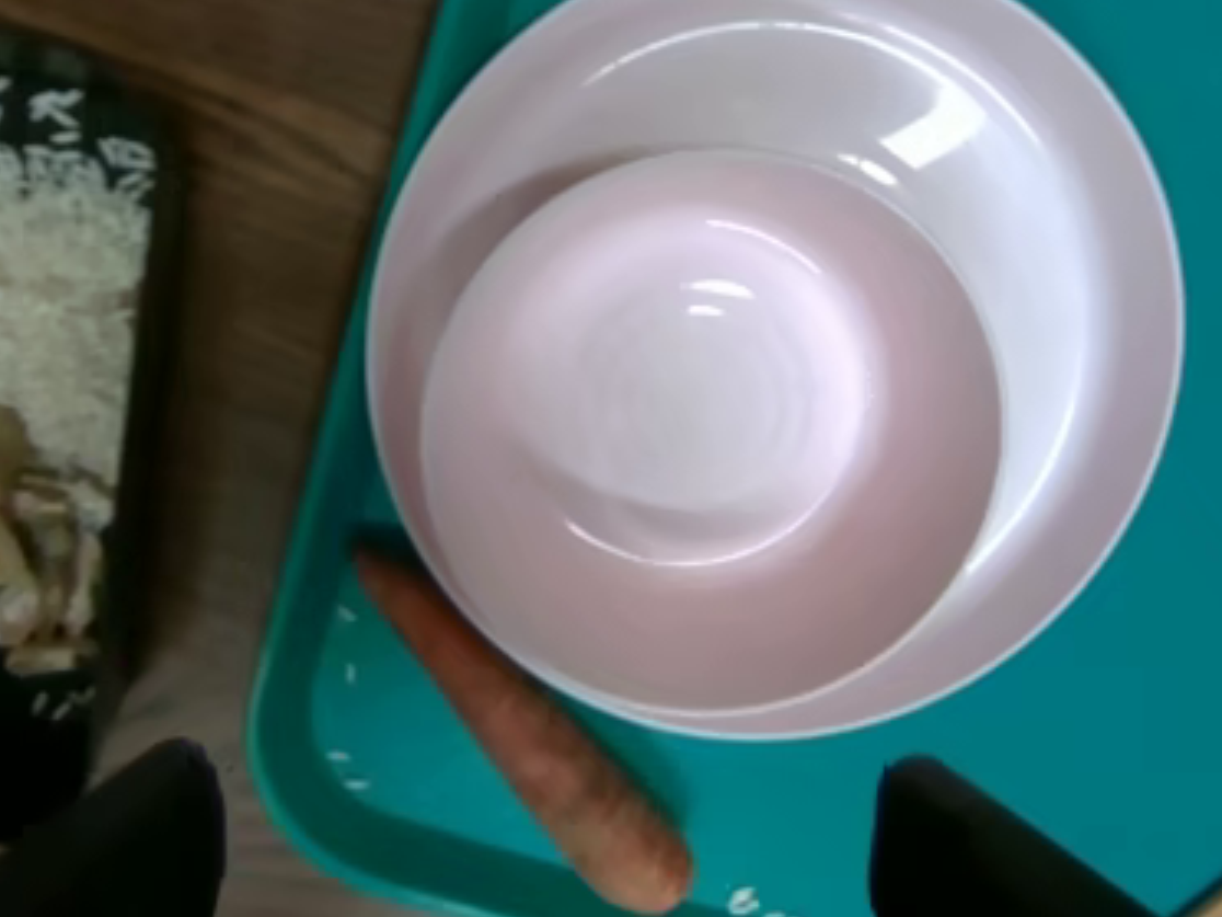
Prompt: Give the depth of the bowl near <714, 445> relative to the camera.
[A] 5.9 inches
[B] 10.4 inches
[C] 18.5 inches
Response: [B] 10.4 inches

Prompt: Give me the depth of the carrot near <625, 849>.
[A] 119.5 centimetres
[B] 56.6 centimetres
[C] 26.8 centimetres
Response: [C] 26.8 centimetres

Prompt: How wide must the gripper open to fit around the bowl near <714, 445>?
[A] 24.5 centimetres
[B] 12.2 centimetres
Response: [B] 12.2 centimetres

